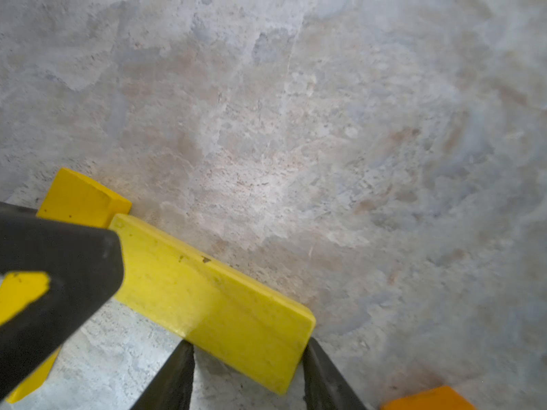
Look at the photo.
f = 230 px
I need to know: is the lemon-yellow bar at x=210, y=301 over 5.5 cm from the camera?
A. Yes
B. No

A

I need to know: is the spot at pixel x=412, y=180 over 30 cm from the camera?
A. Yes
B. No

B

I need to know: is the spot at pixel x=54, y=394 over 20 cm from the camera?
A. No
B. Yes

A

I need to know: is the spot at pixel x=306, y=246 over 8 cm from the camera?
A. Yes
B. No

A

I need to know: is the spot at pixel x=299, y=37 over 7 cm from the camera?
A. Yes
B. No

A

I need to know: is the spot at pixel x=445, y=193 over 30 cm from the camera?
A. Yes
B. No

B

